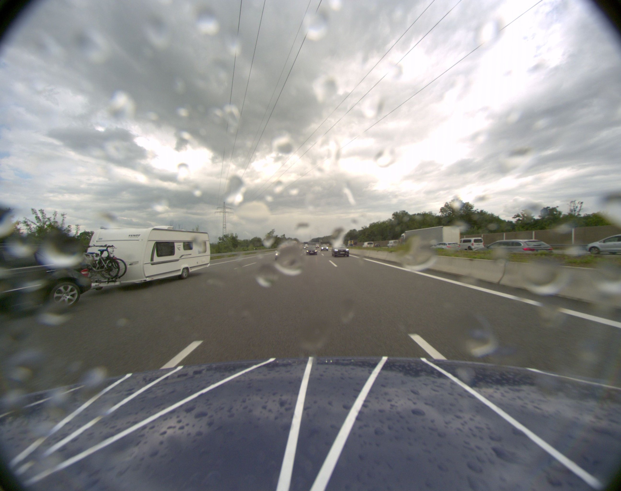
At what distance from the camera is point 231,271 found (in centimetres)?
1533

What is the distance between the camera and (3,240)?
13256 millimetres

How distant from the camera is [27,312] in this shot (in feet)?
17.2

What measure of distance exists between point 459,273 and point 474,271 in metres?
0.87

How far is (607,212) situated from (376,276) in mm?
54652

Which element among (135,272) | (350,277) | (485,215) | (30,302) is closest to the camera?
(30,302)

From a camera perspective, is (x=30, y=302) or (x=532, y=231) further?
(x=532, y=231)

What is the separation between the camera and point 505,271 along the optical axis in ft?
24.6

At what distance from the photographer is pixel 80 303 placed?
20.6 feet

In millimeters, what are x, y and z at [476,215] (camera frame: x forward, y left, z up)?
(58197, -43950, 8621)

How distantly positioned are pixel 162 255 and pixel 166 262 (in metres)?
0.37

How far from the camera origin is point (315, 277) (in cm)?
1127

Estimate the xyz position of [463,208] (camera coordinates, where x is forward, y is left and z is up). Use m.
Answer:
(60.46, -42.20, 10.91)

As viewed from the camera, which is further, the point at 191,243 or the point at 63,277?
the point at 191,243

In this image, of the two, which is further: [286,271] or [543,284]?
[286,271]

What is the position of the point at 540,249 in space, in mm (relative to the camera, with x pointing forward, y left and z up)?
(12600, -13236, -92)

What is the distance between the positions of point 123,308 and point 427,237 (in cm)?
4124

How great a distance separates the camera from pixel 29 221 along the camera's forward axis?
1471cm

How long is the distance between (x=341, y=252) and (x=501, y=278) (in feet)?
73.3

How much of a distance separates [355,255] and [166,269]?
936 inches

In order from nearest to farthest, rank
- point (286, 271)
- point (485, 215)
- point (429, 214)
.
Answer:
1. point (286, 271)
2. point (485, 215)
3. point (429, 214)

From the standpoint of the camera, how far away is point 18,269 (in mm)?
5107

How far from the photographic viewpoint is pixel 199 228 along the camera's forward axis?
33.5 meters
